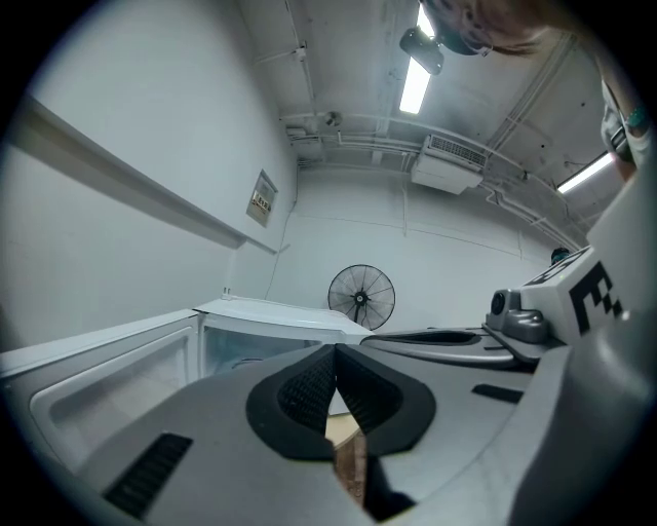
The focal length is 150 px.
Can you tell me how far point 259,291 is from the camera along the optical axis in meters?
1.861

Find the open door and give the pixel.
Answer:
(112, 380)

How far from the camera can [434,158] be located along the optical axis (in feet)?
4.973

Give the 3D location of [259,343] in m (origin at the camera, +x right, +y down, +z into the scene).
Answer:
(-0.281, 0.304, 0.537)

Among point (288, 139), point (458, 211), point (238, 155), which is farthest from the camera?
point (458, 211)

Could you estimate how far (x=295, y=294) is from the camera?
2059 millimetres

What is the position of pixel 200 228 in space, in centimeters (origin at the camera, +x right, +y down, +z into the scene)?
(-106.1, -30.4, 102.4)

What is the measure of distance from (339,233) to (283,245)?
82.0cm

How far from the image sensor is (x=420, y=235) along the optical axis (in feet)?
6.736

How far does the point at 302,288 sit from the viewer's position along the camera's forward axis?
206.7cm

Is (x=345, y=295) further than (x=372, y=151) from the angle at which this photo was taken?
No

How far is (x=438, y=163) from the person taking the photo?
5.074 ft

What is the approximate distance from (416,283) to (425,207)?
1.198 m

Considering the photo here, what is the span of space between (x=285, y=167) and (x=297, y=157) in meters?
0.442

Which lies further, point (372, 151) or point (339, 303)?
point (372, 151)

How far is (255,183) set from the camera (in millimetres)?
1394

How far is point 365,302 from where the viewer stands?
5.724 feet

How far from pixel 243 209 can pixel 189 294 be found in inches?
35.66
